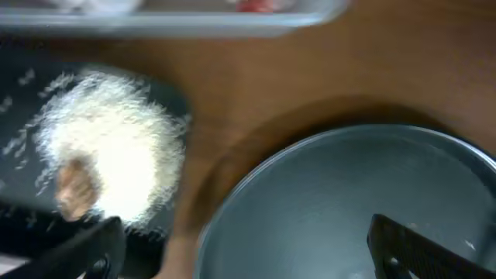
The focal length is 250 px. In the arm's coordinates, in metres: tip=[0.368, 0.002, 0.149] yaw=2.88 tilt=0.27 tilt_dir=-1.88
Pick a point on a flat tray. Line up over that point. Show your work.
Flat tray: pixel (19, 93)
Spot straight below the gripper: (246, 146)
Offset right in the image ~ -0.208 m
Offset up in the image ~ 0.050 m
Image right, in the arm's axes = (cos(yaw), sin(yaw)) = (cos(2.88), sin(2.88)) = (-0.966, 0.259)
Image up, in the arm's axes = (-sin(yaw), cos(yaw)) = (-0.259, -0.966)
Move = offset right * image right + offset up * image up = -0.208 * (-0.966, 0.259) + 0.050 * (-0.259, -0.966) = (0.188, -0.102) m
Goal = tip + move = (0.368, 0.002) + (0.188, -0.102) = (0.556, -0.100) m
Length of the move = sqrt(0.188**2 + (-0.102)**2) = 0.214 m
Lined up to begin with (within 0.02 m)? 0.214 >= 0.02, so no
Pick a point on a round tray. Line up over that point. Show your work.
Round tray: pixel (349, 186)
Spot straight below the gripper: (246, 146)
Offset right in the image ~ 0.103 m
Offset up in the image ~ -0.041 m
Image right, in the arm's axes = (cos(yaw), sin(yaw)) = (cos(2.88), sin(2.88)) = (-0.966, 0.259)
Image up, in the arm's axes = (-sin(yaw), cos(yaw)) = (-0.259, -0.966)
Move = offset right * image right + offset up * image up = 0.103 * (-0.966, 0.259) + (-0.041) * (-0.259, -0.966) = (-0.089, 0.066) m
Goal = tip + move = (0.368, 0.002) + (-0.089, 0.066) = (0.279, 0.068) m
Length of the move = sqrt((-0.089)**2 + 0.066**2) = 0.111 m
Lined up to begin with (within 0.02 m)? 0.111 >= 0.02, so no
